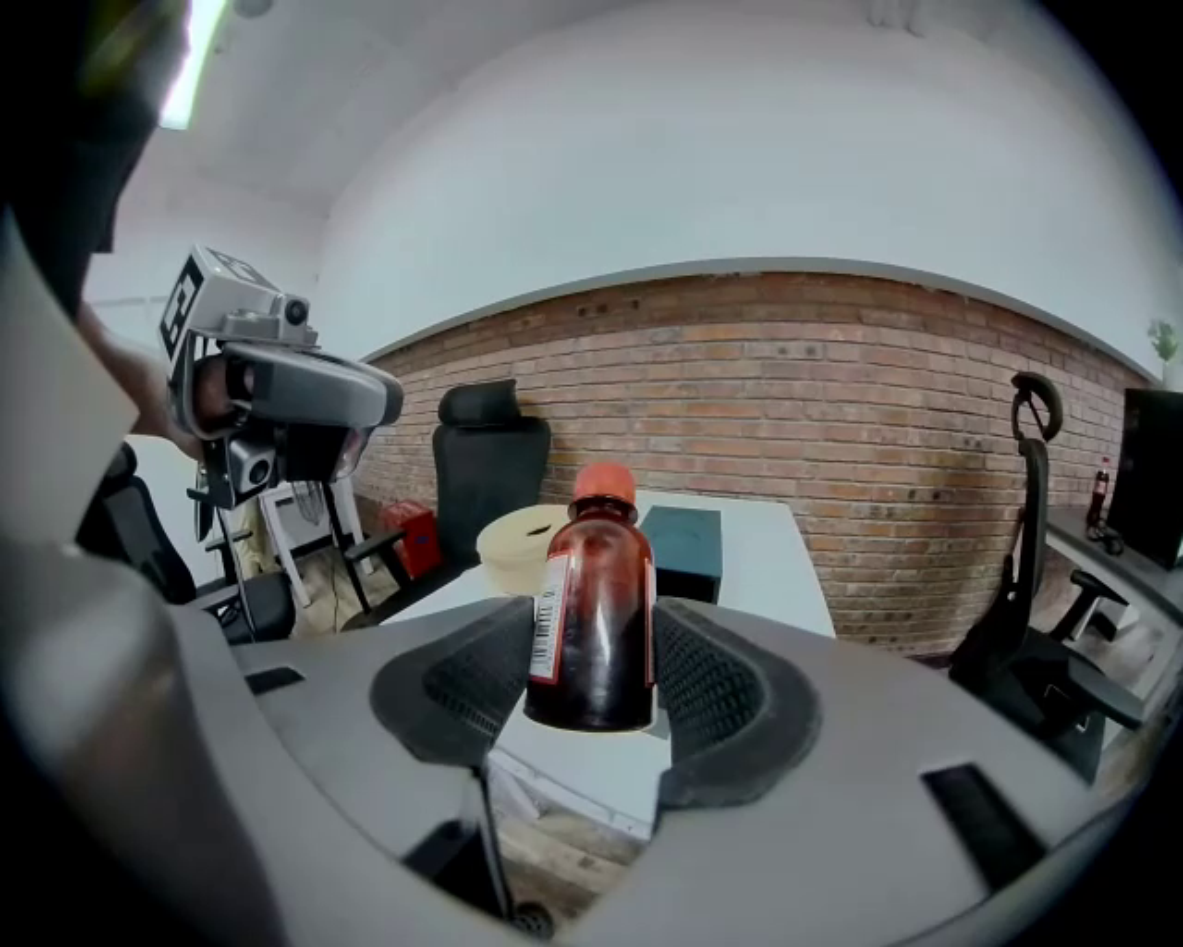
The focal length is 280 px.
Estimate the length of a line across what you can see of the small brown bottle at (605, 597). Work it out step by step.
Physical span ≈ 4.6 cm
Opposite edges: (542, 591), (653, 603)
Apparent span = √((653 − 542)² + (603 − 591)²) = 112 px
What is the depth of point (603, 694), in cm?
8.9
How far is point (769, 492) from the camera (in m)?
0.807
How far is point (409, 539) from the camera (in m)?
1.300
